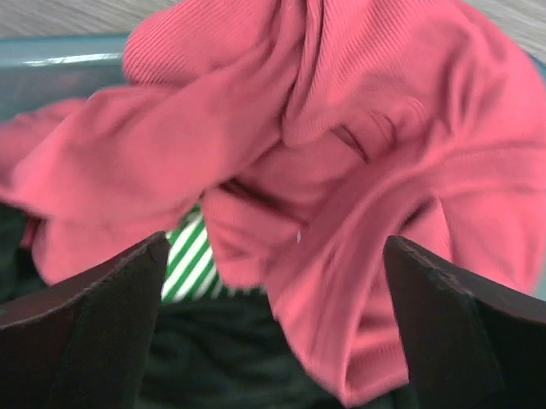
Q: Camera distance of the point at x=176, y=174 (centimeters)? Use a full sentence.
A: From the lens, the point at x=176, y=174 is about 17.9 centimeters away.
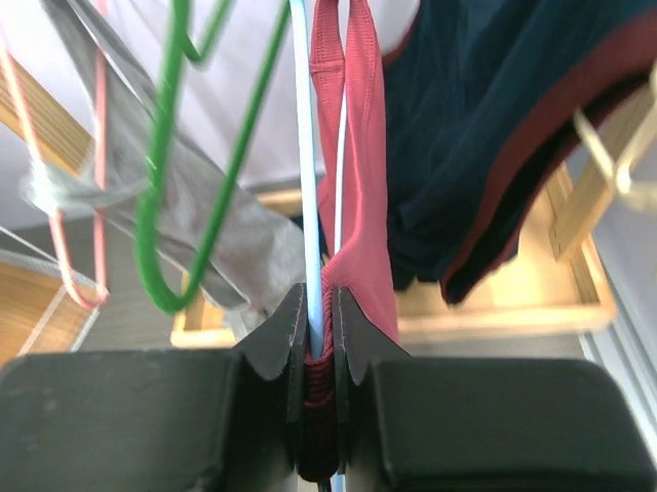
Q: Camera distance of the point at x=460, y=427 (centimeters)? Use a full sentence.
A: From the lens, the point at x=460, y=427 is about 3.0 centimeters away.
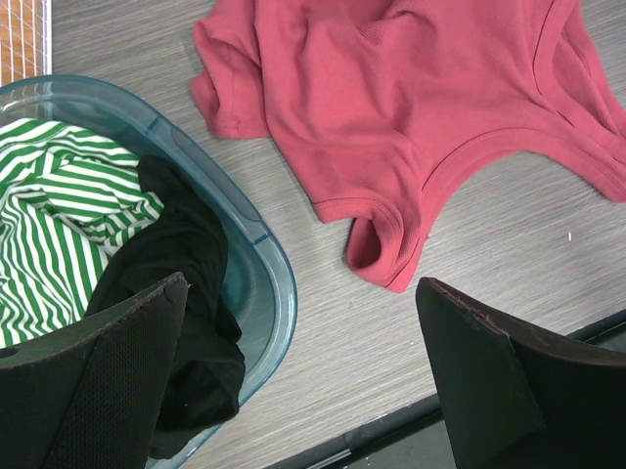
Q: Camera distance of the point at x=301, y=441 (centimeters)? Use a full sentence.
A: From the lens, the point at x=301, y=441 is about 35.8 centimeters away.
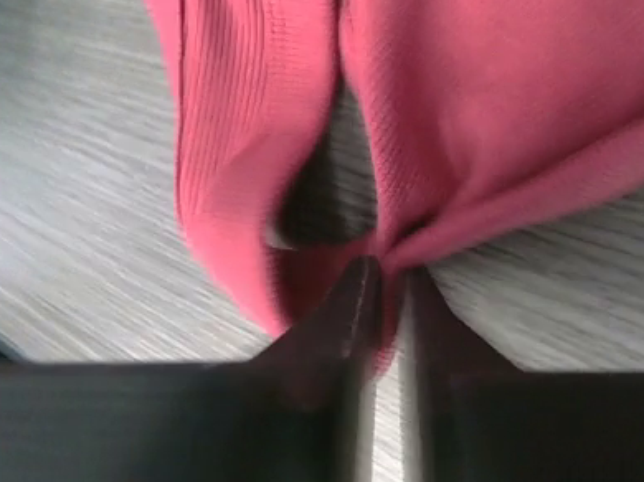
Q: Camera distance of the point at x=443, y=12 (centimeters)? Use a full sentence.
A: From the lens, the point at x=443, y=12 is about 12.5 centimeters away.
